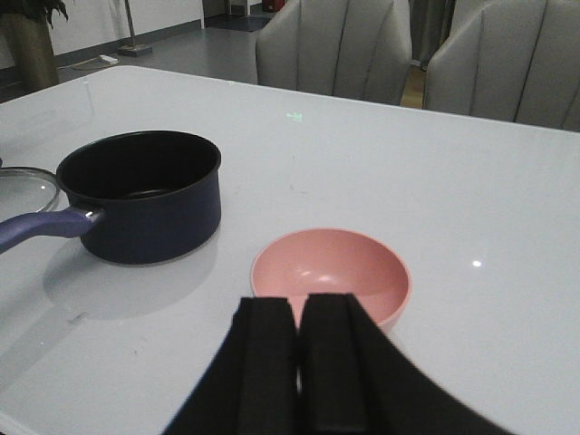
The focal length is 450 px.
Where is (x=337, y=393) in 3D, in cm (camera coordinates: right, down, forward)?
(0.9, 3.4, 8.1)

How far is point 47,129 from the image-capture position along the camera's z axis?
0.79m

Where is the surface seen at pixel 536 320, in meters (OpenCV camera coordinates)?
(0.227, 0.103, 0.409)

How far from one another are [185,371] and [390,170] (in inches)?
16.54

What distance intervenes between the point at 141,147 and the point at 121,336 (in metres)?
0.26

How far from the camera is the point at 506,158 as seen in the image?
27.30 inches

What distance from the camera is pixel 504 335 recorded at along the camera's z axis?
1.290ft

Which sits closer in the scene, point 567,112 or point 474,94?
point 567,112

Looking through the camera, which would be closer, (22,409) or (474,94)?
(22,409)

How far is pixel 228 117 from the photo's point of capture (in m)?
0.84

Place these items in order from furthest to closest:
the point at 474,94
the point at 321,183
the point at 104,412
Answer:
the point at 474,94 > the point at 321,183 > the point at 104,412

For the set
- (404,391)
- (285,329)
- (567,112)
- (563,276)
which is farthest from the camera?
(567,112)

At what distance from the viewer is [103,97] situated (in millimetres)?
929

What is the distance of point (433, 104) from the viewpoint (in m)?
1.18

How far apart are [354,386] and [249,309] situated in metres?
0.03

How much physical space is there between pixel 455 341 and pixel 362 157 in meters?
0.37

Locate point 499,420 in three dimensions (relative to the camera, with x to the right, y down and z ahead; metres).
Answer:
(0.154, 0.154, 0.326)

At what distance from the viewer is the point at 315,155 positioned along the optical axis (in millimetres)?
700

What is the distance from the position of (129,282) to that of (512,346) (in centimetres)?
35.9

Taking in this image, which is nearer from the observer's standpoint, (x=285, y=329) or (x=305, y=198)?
(x=285, y=329)

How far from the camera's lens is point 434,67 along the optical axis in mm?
1151

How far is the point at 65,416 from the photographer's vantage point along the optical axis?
327 mm

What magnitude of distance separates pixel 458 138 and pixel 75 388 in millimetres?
664
